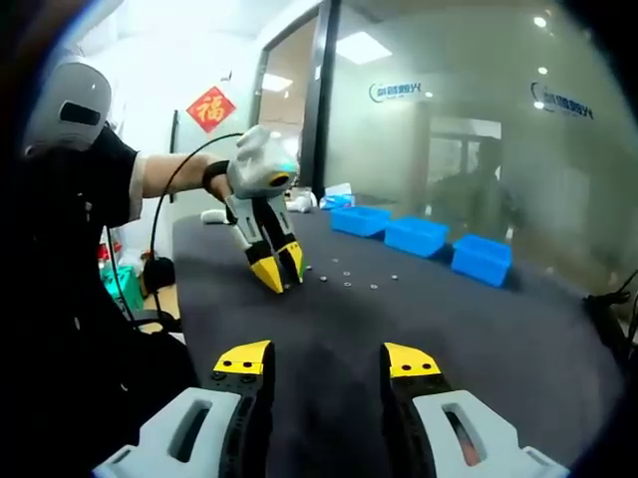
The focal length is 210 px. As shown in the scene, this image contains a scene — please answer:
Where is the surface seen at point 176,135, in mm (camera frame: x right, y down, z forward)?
(-1226, -886, 1201)

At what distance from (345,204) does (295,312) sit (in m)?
0.651

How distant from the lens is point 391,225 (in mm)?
451

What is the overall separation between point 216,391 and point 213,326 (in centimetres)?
14.6

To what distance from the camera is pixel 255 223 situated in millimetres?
242

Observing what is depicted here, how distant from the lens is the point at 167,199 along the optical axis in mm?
1337

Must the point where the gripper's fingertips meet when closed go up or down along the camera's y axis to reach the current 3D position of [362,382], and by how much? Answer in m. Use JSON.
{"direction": "down", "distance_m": 0.050}

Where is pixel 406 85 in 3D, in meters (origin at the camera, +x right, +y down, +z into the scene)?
(0.290, -0.603, 0.583)

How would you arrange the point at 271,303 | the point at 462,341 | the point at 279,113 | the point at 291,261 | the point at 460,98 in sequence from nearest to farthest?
the point at 462,341, the point at 271,303, the point at 291,261, the point at 460,98, the point at 279,113

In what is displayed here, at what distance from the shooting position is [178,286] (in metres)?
0.233

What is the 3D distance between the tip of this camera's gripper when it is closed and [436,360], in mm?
102

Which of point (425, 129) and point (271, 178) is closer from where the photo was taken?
point (271, 178)

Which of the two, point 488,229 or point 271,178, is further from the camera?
point 488,229

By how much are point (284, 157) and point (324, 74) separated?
39.68 inches

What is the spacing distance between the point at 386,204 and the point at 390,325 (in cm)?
64.6

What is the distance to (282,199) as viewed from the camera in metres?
0.289

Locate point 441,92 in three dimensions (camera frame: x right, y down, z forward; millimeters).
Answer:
(381, -521, 498)

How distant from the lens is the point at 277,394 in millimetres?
119

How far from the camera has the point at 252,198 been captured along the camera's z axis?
0.249 meters

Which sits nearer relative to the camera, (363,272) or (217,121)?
(363,272)

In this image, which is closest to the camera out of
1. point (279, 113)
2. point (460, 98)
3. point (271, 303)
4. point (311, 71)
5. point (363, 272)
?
point (271, 303)

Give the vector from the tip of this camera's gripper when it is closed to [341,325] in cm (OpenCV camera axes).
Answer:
(0.2, 2.6, 7.7)

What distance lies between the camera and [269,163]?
211mm

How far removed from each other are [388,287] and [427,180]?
1.680 feet

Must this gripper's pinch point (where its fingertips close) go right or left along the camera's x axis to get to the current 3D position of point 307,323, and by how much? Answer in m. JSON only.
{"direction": "left", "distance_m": 0.033}

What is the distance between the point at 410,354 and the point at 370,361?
0.271 ft

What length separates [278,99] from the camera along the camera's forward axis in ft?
4.301
